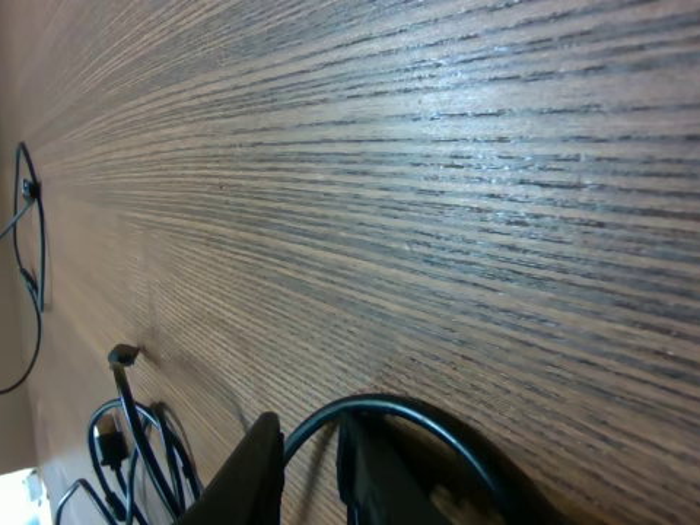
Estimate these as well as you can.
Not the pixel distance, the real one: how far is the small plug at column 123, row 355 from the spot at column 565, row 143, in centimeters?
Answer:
Roughly 19.3 centimeters.
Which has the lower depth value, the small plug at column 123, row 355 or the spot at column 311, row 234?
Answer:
It's the spot at column 311, row 234.
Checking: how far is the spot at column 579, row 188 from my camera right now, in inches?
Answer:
2.4 inches.
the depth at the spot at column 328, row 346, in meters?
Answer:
It's 0.104 meters away.
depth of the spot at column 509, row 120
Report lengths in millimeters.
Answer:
Its depth is about 67 millimeters.
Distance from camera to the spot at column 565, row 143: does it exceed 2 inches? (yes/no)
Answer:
yes
